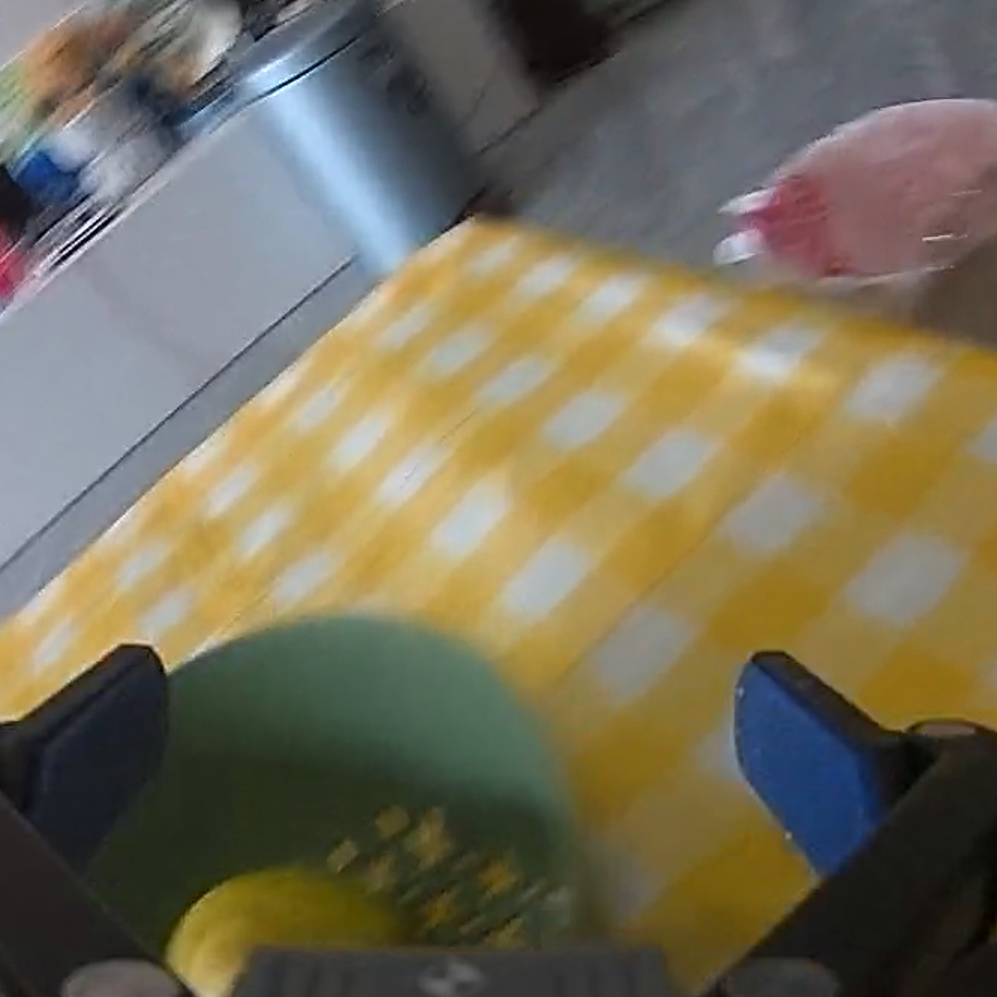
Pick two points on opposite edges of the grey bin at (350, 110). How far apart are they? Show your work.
Physical size: about 23.0 cm
Edge pixels: (298, 176), (423, 79)
Size in the image = sqrt((423 - 298)^2 + (176 - 79)^2) = 158 px
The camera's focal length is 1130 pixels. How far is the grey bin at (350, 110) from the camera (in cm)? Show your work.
Depth = focal length * physical size / size in the image = 1130 * 23.0 / 158 = 164.5 cm
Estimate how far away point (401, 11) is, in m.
1.749
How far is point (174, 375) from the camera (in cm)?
176.4
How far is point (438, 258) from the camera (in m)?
0.637
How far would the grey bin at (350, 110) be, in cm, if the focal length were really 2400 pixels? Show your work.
Depth = focal length * physical size / size in the image = 2400 * 23.0 / 158 = 349.4 cm
